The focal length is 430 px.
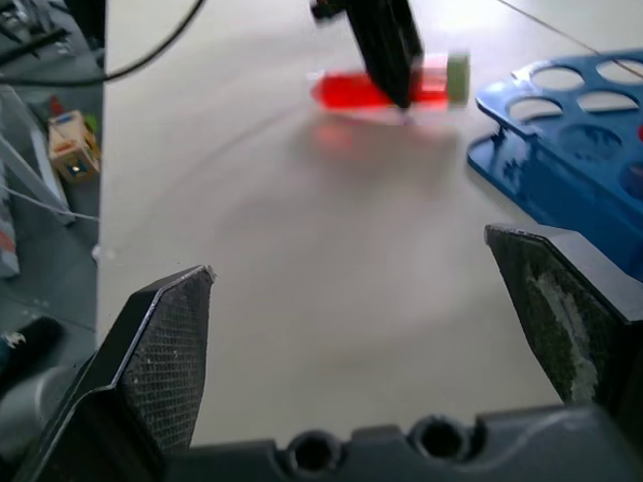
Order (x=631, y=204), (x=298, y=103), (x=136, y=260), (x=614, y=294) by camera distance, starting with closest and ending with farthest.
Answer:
1. (x=614, y=294)
2. (x=631, y=204)
3. (x=136, y=260)
4. (x=298, y=103)

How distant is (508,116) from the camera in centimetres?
23.1

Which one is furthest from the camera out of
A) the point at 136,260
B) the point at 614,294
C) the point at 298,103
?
the point at 298,103

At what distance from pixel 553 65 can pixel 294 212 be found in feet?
0.597

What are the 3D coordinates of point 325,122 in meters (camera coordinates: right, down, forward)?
(0.003, -0.091, 0.331)

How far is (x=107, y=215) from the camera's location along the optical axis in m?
0.280

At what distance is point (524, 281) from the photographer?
89 millimetres

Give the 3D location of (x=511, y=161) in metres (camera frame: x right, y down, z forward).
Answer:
(0.115, -0.048, 0.260)

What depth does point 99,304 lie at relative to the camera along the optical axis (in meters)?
0.235

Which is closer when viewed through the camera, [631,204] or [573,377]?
[573,377]

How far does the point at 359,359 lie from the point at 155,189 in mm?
186

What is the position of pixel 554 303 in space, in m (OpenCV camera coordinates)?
(0.042, 0.011, 0.077)

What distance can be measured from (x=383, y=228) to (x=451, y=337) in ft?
0.252

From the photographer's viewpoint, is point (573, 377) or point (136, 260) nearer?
point (573, 377)

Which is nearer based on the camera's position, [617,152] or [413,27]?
[617,152]

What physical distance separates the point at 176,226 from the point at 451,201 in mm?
171

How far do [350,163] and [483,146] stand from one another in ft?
0.285

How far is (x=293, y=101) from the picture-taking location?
0.354 m

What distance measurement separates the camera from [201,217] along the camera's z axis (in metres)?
0.269

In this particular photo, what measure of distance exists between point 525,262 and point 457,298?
0.443 ft

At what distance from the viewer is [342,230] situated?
0.253 meters

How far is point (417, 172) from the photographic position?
28.3cm

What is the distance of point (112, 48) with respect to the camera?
45.4 centimetres
